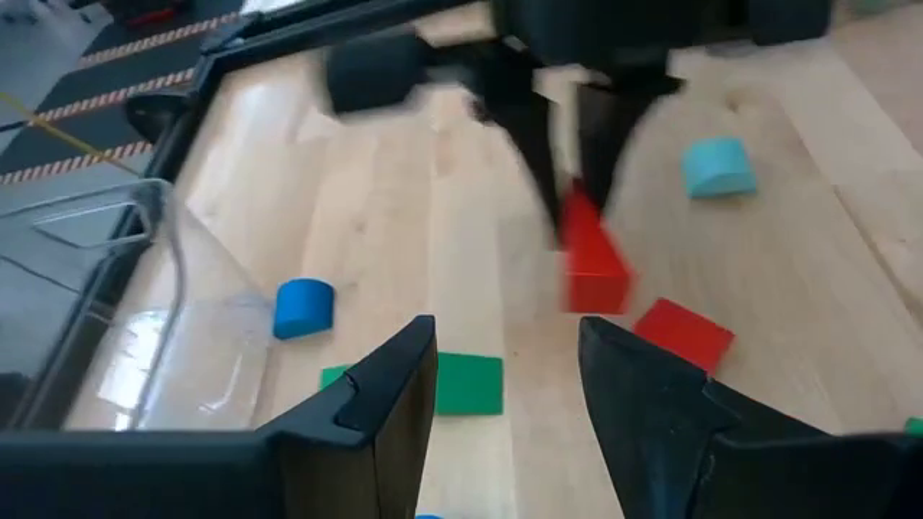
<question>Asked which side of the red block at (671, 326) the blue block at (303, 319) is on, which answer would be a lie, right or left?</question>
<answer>right</answer>
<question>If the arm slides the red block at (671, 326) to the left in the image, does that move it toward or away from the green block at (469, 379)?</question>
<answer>toward</answer>
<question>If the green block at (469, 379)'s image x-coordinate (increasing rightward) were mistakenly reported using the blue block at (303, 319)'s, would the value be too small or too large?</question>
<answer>too small</answer>
